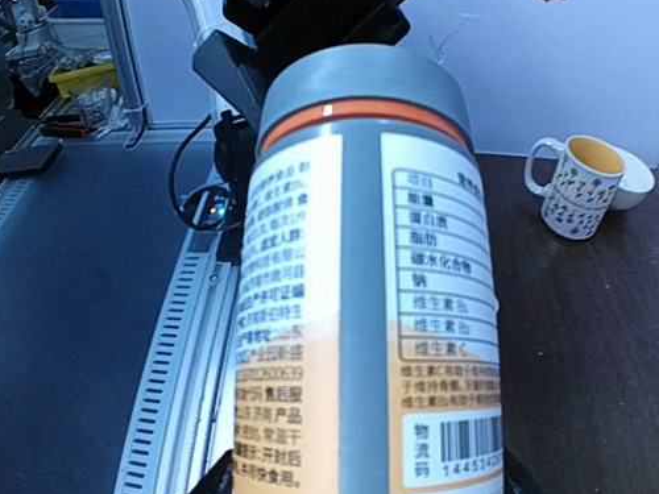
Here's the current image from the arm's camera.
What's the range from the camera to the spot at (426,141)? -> The camera is 3.0 in from the spot at (426,141).
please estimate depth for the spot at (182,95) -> Depth: 27.5 in.
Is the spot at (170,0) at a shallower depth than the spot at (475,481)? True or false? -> false
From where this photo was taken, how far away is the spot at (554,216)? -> Maybe 21.5 in.
